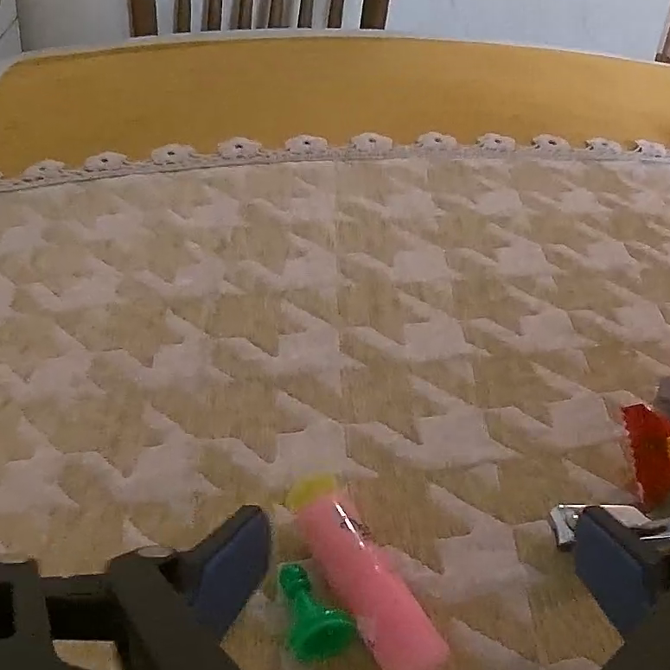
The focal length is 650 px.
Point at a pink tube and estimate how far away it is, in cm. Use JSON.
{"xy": [397, 631], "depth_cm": 14.5}
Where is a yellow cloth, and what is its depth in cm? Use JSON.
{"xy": [133, 100], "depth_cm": 34.0}
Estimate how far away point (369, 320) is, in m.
0.237
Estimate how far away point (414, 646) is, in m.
0.143
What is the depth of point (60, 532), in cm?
16.0
